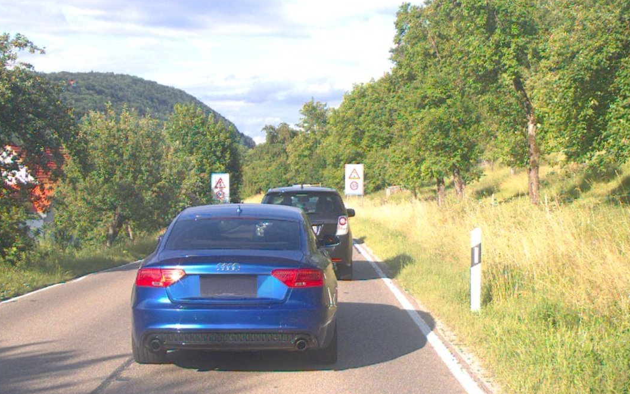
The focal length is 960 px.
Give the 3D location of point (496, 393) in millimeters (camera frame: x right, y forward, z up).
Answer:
(1407, 7430, -1443)

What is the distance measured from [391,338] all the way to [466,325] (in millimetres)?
1079

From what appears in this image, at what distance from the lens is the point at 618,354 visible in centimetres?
741

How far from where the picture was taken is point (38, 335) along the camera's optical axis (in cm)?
1056

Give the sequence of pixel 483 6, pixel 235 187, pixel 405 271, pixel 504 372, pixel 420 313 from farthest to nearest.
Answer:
1. pixel 235 187
2. pixel 483 6
3. pixel 405 271
4. pixel 420 313
5. pixel 504 372

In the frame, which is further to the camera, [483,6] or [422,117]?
[422,117]

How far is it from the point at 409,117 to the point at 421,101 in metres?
1.14

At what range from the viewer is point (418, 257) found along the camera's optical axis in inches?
812

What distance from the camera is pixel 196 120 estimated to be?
7477cm

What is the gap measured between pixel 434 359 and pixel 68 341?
3.80 m

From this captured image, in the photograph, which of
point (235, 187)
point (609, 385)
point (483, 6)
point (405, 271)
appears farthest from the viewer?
point (235, 187)

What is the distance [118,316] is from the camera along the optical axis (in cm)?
1220

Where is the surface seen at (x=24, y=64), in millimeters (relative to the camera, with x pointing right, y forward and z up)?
(-7350, 24455, 3199)

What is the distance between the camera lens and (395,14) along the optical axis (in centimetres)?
4304

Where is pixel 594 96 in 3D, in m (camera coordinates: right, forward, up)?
(6.22, 21.28, 2.13)

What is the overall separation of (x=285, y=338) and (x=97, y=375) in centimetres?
163

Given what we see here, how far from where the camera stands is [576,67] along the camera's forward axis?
20901 mm

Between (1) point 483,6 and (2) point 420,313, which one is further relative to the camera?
(1) point 483,6

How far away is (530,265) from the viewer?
13443 mm

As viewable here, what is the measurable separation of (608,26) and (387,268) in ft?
23.7

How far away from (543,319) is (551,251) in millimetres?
3437

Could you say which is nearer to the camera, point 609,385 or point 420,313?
point 609,385

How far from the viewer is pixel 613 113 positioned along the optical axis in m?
21.5
